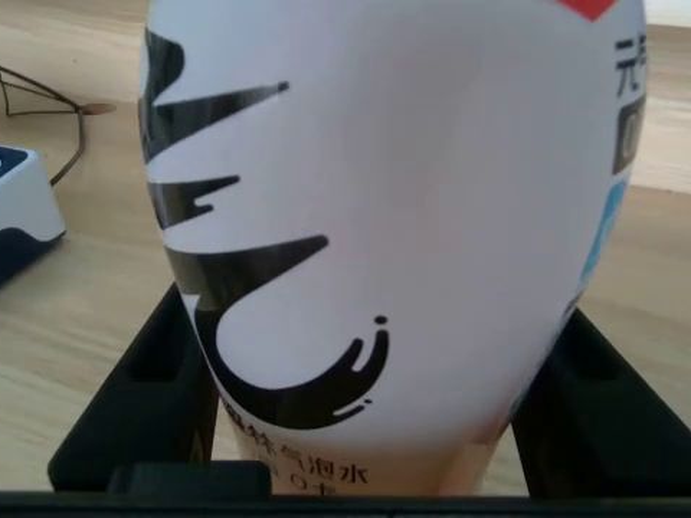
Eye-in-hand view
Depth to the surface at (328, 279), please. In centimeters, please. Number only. 6.1
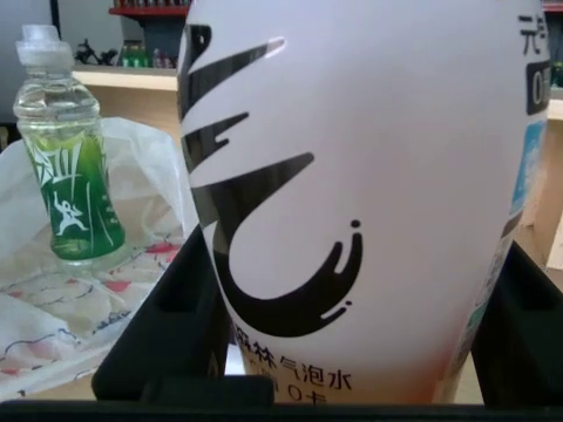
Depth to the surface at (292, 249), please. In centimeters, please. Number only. 6.5
